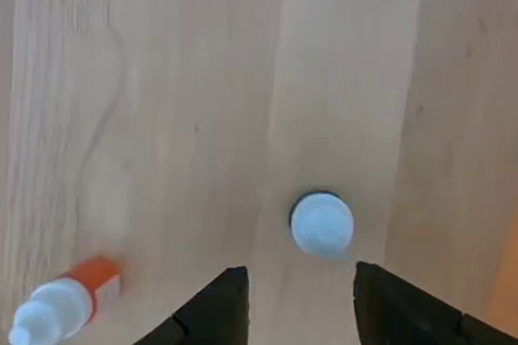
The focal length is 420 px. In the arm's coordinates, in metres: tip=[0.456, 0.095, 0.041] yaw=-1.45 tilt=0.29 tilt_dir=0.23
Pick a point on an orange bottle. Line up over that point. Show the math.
Orange bottle: pixel (63, 306)
Spot straight below the gripper: (292, 249)
Error right in the image ≈ -0.066 m
Error up in the image ≈ -0.011 m
Image right, in the arm's axes = (cos(yaw), sin(yaw)) = (cos(-1.45), sin(-1.45)) = (0.121, -0.993)
Image up, in the arm's axes = (-sin(yaw), cos(yaw)) = (0.993, 0.121)
Move = error right × image right + error up × image up = -0.066 × (0.121, -0.993) + (-0.011) × (0.993, 0.121) = (-0.019, 0.064) m
New position = tip + move = (0.456, 0.095) + (-0.019, 0.064) = (0.437, 0.159) m
Distance to move = √((-0.019)² + 0.064²) = 0.067 m
Lined up to begin with (within 0.02 m)? 0.067 ≥ 0.02, so no
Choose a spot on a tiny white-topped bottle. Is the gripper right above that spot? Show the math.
Tiny white-topped bottle: pixel (321, 225)
Spot straight below the gripper: (292, 249)
Error right in the image ≈ 0.008 m
Error up in the image ≈ 0.010 m
Image right, in the arm's axes = (cos(yaw), sin(yaw)) = (cos(-1.45), sin(-1.45)) = (0.121, -0.993)
Image up, in the arm's axes = (-sin(yaw), cos(yaw)) = (0.993, 0.121)
Move = error right × image right + error up × image up = 0.008 × (0.121, -0.993) + 0.010 × (0.993, 0.121) = (0.011, -0.007) m
New position = tip + move = (0.456, 0.095) + (0.011, -0.007) = (0.467, 0.088) m
Distance to move = √(0.011² + (-0.007)²) = 0.013 m
Lined up (within 0.02 m)? 0.013 < 0.02, so yes
